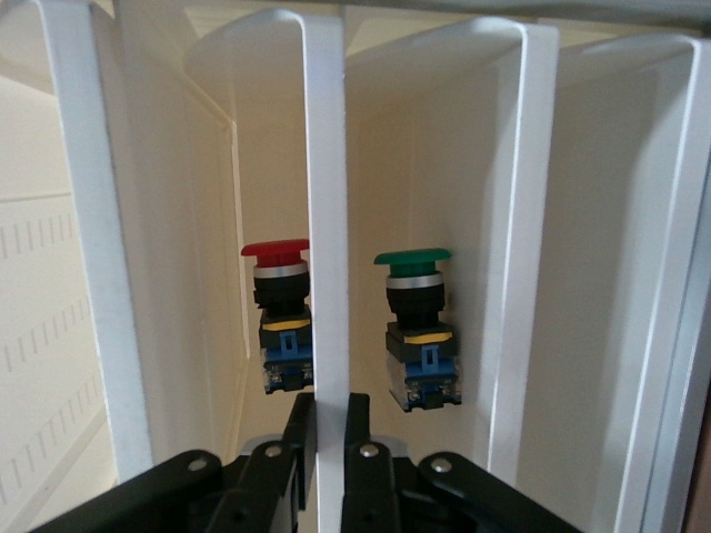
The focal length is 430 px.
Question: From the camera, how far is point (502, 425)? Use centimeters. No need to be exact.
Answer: 16 cm

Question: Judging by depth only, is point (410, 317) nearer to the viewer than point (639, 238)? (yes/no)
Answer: no

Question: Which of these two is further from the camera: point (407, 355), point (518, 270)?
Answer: point (407, 355)

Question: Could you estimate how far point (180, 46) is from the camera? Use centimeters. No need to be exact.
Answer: 17 cm

